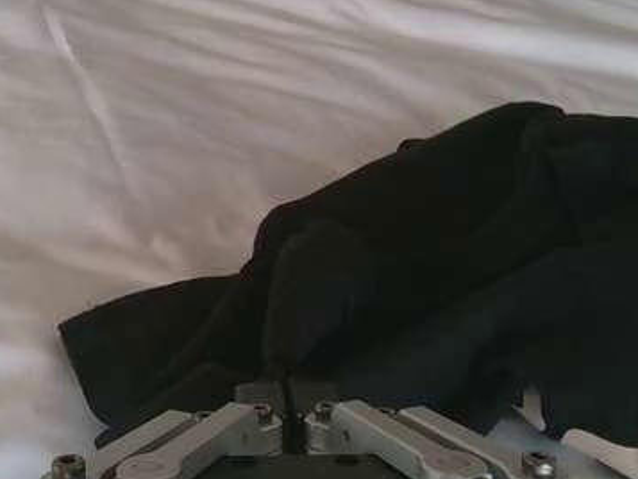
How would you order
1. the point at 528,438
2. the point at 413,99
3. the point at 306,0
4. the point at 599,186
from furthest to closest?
1. the point at 306,0
2. the point at 413,99
3. the point at 599,186
4. the point at 528,438

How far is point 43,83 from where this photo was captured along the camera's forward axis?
51.0cm

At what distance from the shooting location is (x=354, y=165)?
487mm

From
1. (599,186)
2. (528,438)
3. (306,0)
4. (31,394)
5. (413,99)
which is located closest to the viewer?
(31,394)

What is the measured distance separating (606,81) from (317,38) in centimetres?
26.0

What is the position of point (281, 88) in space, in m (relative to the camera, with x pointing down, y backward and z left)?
(-0.121, -0.566, 0.031)

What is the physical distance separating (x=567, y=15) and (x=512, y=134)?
411 mm

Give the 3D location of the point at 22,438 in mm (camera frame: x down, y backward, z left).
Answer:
(71, -240, 105)

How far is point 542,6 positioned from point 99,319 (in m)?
0.69

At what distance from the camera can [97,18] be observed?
66.2 cm

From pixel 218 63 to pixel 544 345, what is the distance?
15.71 inches

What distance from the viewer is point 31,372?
0.879 feet

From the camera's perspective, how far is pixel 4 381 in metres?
0.26

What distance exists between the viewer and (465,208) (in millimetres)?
403

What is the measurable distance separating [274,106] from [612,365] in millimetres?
326

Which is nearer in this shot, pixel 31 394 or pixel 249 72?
pixel 31 394

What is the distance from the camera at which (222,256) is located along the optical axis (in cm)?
36.5

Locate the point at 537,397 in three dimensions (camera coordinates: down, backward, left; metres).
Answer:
(0.063, -0.292, -0.086)

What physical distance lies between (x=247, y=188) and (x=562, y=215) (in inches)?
6.96

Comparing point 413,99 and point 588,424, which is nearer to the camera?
point 588,424

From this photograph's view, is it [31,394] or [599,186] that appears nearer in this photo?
[31,394]

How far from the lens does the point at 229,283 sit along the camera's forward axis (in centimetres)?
31.3

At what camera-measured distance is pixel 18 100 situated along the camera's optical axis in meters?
0.48
